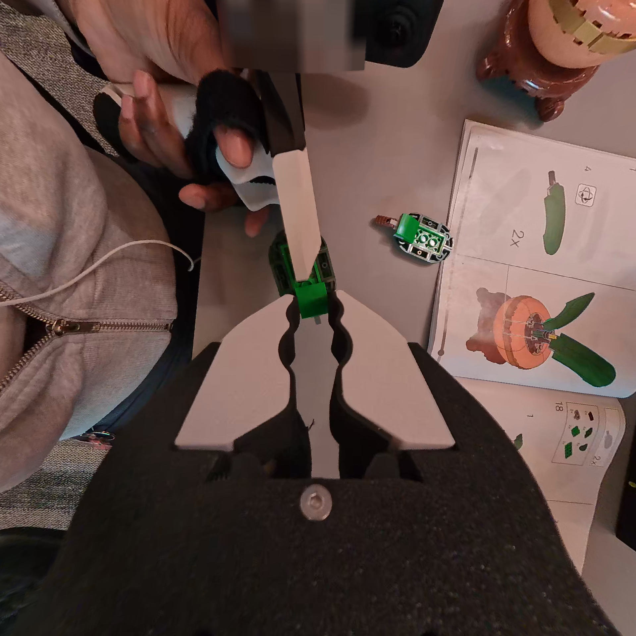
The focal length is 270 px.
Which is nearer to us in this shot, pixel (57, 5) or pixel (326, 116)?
pixel (57, 5)
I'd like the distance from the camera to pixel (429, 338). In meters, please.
0.210
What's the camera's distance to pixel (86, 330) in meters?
0.187
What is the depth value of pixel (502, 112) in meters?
0.209
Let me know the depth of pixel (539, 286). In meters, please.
0.218
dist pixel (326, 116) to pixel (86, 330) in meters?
0.231
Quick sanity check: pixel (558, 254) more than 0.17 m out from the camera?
Yep.
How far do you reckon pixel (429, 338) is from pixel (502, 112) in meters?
0.186
